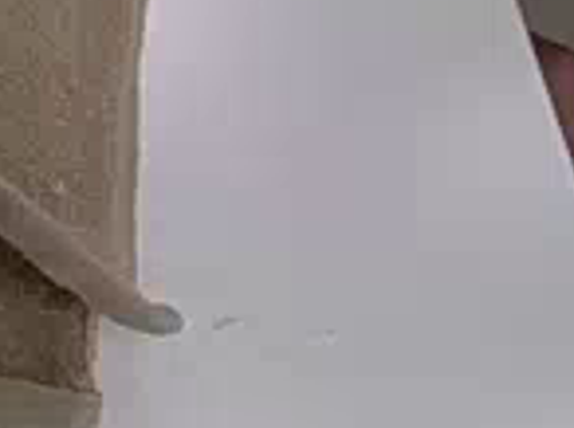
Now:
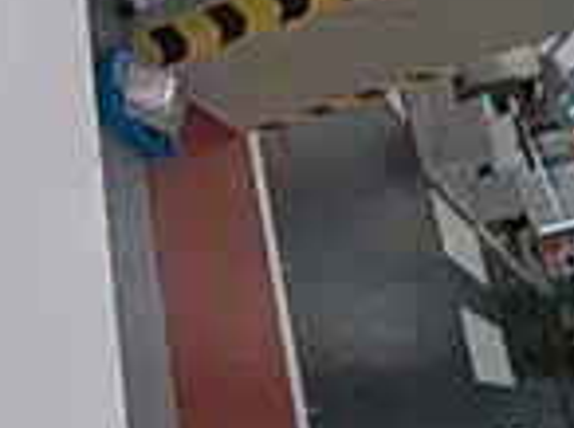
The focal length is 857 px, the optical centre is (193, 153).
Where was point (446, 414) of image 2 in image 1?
out of view
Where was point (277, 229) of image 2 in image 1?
out of view
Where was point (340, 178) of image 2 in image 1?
out of view
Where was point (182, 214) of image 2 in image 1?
hidden
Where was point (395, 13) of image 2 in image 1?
out of view
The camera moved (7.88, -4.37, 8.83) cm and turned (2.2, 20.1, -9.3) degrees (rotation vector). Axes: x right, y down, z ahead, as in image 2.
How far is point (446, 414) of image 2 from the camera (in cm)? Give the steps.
Match in image 1: out of view, so can't triangulate
Estimated depth ~ 506.4 cm
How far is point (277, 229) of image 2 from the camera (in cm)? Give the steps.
Match in image 1: out of view, so can't triangulate
Estimated depth ~ 328.9 cm
